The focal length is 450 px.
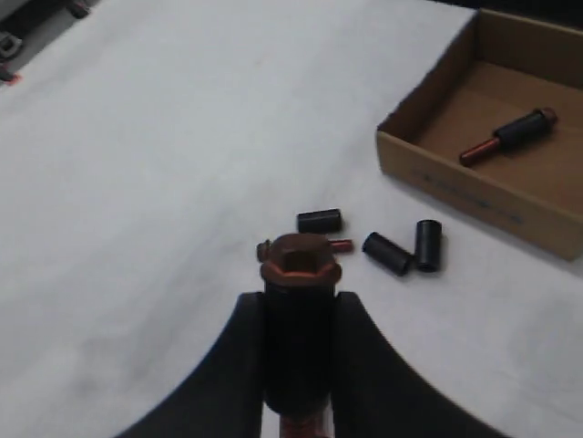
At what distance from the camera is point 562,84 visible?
34.5 centimetres

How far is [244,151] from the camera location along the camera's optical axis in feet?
1.32

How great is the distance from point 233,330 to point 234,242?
26.0cm

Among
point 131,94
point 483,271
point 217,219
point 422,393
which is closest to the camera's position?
point 422,393

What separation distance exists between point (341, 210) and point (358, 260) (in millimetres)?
45

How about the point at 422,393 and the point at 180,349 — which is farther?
the point at 180,349

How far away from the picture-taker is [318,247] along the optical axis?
0.10 m

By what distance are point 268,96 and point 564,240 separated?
278 millimetres

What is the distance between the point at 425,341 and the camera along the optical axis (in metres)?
0.28

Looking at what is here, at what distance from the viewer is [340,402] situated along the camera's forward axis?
0.308 feet

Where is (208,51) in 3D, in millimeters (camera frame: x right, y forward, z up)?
(-95, 486, 160)

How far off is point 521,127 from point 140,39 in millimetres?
420

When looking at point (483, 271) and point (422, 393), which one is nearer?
point (422, 393)

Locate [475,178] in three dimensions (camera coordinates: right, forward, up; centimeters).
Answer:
(11.3, 28.1, 1.3)

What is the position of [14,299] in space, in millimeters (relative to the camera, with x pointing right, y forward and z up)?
(-236, 377, -84)

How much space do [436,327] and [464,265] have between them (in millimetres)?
45

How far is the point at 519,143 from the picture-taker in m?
0.33

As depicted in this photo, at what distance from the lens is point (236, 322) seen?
0.10 meters

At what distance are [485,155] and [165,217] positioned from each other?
0.26 metres

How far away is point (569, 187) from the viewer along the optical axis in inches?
11.92

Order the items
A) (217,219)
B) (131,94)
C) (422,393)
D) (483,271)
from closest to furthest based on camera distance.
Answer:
(422,393)
(483,271)
(217,219)
(131,94)

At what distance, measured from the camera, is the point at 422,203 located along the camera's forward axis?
0.33 meters

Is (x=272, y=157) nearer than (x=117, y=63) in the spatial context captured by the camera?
Yes
